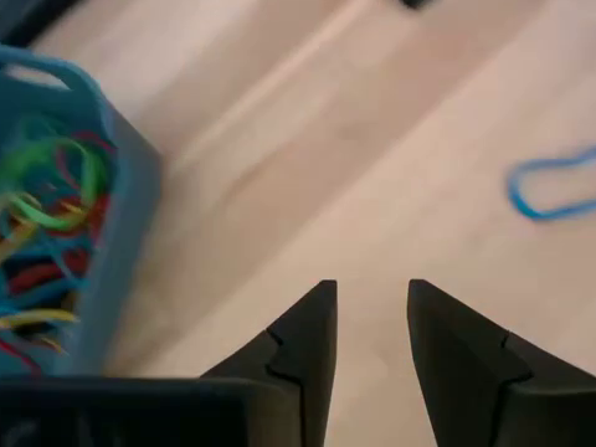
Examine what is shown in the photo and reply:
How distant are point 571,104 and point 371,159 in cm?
12.4

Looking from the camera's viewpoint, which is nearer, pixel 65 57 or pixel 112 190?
pixel 112 190

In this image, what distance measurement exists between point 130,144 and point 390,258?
0.520 feet

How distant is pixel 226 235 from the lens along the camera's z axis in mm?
255

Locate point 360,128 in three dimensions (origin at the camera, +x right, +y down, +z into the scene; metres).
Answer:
(0.040, -0.060, 0.251)

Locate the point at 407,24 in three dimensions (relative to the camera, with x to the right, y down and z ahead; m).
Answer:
(0.072, -0.129, 0.257)

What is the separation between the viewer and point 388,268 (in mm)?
234

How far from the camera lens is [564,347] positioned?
0.21 m

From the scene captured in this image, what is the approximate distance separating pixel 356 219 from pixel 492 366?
18.5 cm

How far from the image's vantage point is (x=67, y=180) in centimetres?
26.7

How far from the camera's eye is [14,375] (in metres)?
0.26

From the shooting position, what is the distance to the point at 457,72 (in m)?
0.25

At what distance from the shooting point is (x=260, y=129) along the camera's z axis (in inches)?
10.36

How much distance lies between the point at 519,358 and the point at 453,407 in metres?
0.02

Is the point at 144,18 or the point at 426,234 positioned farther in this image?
the point at 144,18

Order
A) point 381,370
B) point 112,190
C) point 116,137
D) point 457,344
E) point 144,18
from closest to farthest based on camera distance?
point 457,344
point 116,137
point 381,370
point 112,190
point 144,18

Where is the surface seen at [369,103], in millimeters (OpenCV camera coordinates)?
(46, -76, 253)

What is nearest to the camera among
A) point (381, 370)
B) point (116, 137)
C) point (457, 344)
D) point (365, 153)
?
point (457, 344)

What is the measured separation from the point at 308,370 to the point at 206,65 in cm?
25.9

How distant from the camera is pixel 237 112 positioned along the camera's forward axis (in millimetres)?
268

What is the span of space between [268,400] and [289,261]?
0.20m

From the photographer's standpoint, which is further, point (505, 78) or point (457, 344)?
point (505, 78)

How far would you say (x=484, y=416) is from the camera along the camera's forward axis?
60 millimetres
